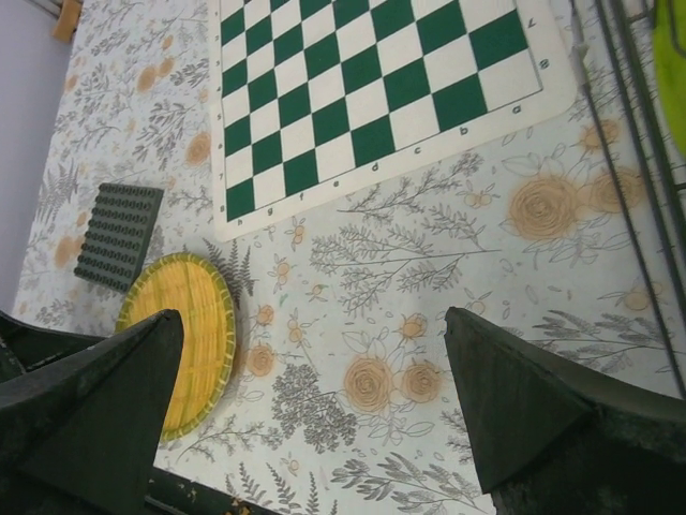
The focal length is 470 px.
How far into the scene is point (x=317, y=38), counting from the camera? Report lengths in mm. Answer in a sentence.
Relative to the camera, point (x=317, y=38) sits at a depth of 449 mm.

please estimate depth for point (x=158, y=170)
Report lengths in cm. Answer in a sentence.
Point (x=158, y=170) lies at roughly 54.4 cm from the camera.

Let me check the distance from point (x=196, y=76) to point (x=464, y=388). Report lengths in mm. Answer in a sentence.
The real-world distance between point (x=196, y=76) and point (x=464, y=388) is approximately 527 mm.

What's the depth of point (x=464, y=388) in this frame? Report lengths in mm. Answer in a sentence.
The distance from the camera to point (x=464, y=388) is 132 mm.

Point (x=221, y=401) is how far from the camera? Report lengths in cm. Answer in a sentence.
Relative to the camera, point (x=221, y=401) sits at a depth of 41.3 cm.

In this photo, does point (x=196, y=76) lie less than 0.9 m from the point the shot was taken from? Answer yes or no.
Yes

